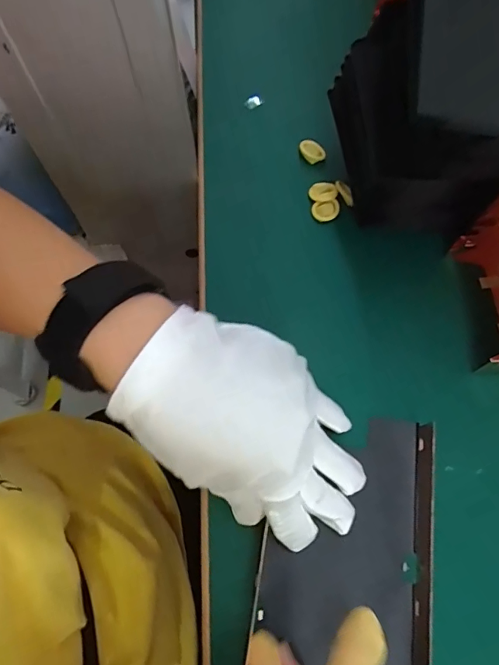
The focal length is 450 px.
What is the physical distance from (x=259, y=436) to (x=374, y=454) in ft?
0.367

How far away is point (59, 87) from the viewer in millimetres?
293

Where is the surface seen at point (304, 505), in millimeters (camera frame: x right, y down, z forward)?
(28, 89, 231)

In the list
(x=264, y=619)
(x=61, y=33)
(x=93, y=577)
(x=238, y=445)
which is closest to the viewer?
(x=238, y=445)

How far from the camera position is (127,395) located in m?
0.184

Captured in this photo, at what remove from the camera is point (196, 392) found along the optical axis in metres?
0.186

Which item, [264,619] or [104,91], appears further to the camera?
[104,91]

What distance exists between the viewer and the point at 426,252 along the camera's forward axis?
1.020 ft

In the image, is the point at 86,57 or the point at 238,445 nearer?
the point at 238,445

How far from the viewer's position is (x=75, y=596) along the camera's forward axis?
233mm

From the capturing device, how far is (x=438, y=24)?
7.93 inches

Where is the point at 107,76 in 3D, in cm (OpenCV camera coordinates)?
(-9.1, -16.3, 28.7)

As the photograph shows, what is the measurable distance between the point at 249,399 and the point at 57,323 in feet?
0.291

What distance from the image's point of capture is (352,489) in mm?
247

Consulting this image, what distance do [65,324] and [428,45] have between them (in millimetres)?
201

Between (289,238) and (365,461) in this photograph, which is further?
(289,238)

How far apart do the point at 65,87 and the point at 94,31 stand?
0.046m

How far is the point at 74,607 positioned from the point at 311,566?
0.124 m

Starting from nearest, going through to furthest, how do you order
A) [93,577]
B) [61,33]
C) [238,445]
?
[238,445] → [61,33] → [93,577]

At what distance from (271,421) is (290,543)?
8.6 centimetres

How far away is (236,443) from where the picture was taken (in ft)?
0.600

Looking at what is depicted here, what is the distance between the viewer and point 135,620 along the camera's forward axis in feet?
0.945

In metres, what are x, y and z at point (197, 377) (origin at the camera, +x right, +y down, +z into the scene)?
(-0.022, 0.019, 0.188)
